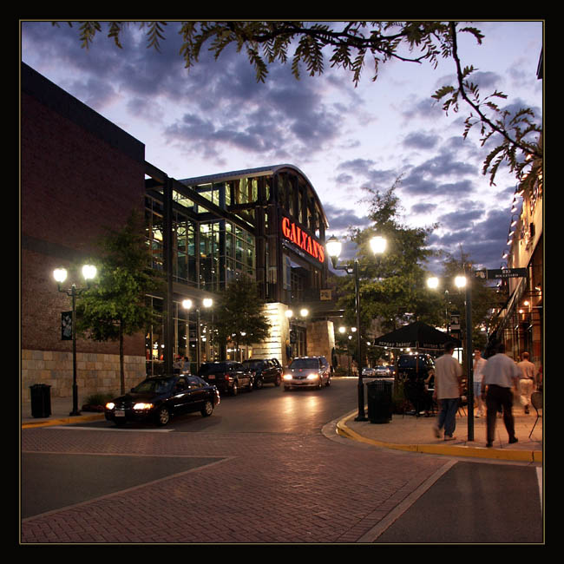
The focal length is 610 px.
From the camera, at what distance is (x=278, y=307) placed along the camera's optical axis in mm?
51656

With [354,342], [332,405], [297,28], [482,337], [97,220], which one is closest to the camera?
[297,28]

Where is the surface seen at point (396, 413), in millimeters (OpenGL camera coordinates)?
(3401, -3888, -18031)

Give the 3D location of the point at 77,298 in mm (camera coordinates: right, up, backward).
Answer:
(-7919, -622, -23625)

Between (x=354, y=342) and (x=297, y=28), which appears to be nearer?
(x=297, y=28)

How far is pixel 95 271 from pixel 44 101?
830cm

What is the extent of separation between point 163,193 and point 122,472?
2911cm

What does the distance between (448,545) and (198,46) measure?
4.12 metres

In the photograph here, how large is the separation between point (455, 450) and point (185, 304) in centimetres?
2177

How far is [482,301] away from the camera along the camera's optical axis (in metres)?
43.3

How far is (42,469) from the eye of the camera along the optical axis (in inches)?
402

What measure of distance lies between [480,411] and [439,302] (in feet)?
53.8

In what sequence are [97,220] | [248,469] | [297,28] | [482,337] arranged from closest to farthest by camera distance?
[297,28] → [248,469] → [97,220] → [482,337]

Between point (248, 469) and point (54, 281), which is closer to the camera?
point (248, 469)

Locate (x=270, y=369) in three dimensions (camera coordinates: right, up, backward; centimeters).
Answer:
(-66, -490, -3425)

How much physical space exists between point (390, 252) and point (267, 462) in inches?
949

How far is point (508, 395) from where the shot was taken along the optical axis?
1089 centimetres

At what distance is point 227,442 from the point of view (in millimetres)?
13719

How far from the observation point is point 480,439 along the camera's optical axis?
12070 mm

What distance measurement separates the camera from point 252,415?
20.0 m

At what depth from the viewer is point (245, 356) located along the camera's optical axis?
50.5 metres

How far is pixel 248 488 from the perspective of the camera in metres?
8.37

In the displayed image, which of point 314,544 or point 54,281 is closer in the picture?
point 314,544
